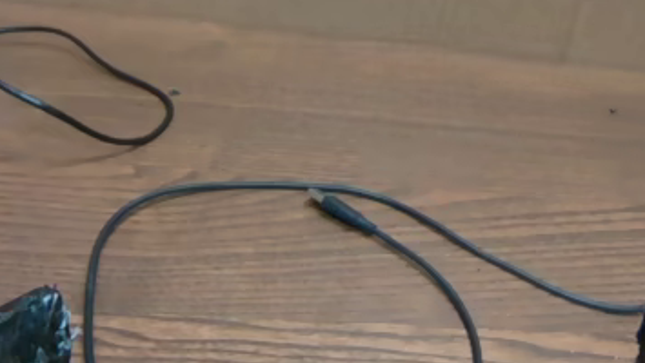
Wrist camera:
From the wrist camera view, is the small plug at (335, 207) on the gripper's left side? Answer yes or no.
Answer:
Yes.
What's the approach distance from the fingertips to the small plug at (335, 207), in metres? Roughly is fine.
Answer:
0.24
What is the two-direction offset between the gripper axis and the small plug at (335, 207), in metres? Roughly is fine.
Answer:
0.02 to the left / 0.14 down
